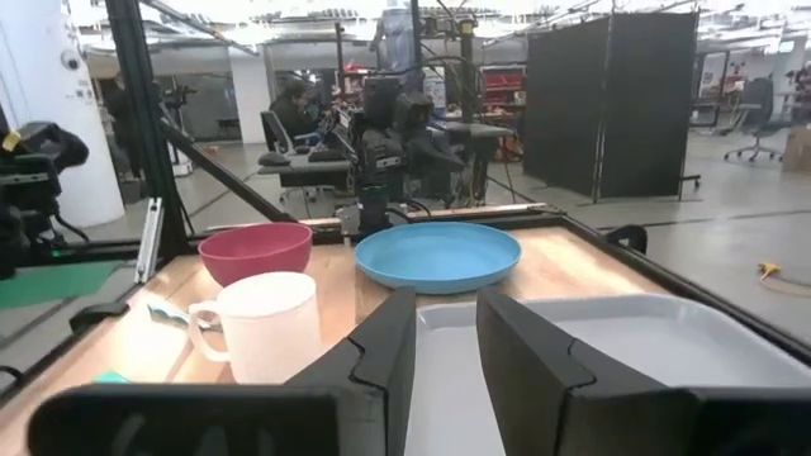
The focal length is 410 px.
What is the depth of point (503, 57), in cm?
453.7
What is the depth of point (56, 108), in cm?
325.5
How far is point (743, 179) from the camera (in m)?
4.60
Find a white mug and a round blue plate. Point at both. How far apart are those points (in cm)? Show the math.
White mug: at (266, 305), depth ≈ 34.0 cm
Round blue plate: at (440, 257), depth ≈ 65.9 cm
Difference across the image ≈ 17.0 cm
Depth difference = 65.9 - 34.0 = 31.9 cm
Total distance = √(difference across the image² + depth difference²) = √(17.0² + 31.9²) = 36.1 cm
